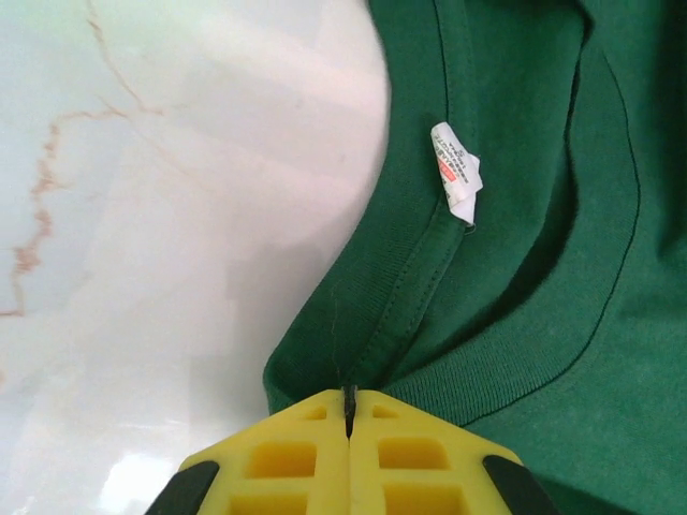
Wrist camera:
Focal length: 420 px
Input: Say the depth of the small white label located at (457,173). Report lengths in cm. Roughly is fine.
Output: It's 13cm away.
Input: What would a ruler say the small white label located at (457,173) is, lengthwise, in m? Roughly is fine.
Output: I'd say 0.03m.
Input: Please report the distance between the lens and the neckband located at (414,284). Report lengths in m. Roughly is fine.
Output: That's 0.13m.
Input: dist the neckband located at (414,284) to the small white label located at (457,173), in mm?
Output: That's roughly 38mm.
